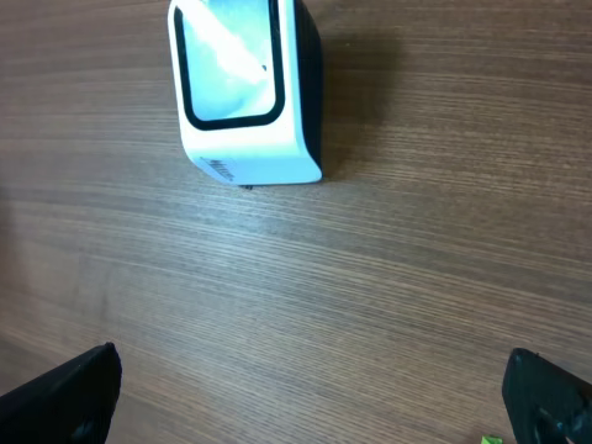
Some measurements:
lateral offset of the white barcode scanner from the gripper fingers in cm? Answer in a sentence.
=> My estimate is 4.1 centimeters left.
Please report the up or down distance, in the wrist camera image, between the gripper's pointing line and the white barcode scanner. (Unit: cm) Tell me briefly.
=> Just 6.9 centimeters up.
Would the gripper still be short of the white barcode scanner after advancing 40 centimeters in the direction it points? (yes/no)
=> No
